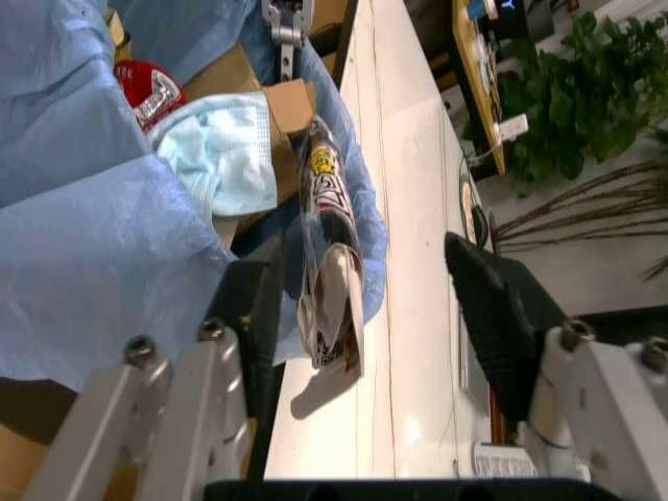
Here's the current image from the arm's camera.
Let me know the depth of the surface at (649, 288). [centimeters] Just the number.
218.9
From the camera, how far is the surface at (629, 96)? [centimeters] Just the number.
236.5
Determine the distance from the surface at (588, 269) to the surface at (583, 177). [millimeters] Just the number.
569
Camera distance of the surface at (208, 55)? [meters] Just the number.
0.284
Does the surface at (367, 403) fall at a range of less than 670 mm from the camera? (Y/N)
Y
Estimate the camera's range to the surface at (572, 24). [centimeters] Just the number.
267.6
